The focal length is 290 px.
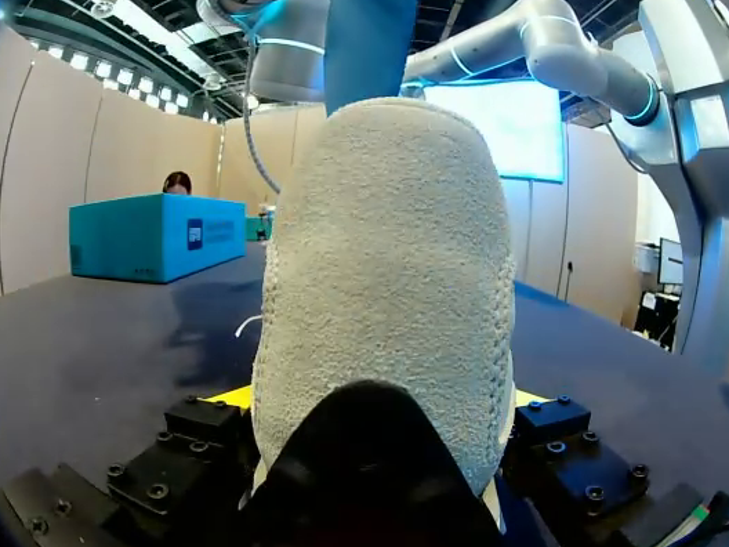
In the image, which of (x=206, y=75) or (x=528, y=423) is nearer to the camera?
(x=528, y=423)

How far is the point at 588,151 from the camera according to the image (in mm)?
1817

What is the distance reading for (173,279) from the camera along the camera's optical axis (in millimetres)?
406

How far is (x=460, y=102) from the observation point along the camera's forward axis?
1514 millimetres

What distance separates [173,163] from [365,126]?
2778 mm

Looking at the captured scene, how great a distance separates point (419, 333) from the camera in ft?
0.232

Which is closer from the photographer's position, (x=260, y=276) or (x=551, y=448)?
(x=551, y=448)

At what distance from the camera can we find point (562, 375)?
17.5 cm

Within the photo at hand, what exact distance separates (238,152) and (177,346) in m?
2.830

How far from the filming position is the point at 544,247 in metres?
2.038

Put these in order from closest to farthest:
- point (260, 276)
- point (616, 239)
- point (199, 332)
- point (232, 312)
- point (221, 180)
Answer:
point (199, 332) < point (232, 312) < point (260, 276) < point (616, 239) < point (221, 180)

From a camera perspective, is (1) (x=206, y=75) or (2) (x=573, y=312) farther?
(1) (x=206, y=75)

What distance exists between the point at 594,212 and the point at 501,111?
1.330 metres

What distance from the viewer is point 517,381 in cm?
17.4

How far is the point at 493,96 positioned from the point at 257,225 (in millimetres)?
1721

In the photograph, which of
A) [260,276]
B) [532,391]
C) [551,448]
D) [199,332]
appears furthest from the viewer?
[260,276]

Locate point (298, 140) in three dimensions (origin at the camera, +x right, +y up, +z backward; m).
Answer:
(-0.593, 1.179, -2.362)

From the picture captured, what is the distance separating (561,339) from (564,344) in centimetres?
1.6

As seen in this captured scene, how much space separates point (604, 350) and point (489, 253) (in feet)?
0.828

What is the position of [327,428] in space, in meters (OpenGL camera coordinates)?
(-0.009, -0.036, -0.061)

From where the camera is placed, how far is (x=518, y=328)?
0.924ft

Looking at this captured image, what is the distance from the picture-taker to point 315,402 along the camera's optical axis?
69mm

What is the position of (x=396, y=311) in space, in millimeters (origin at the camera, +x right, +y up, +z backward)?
(8, -9, -72)
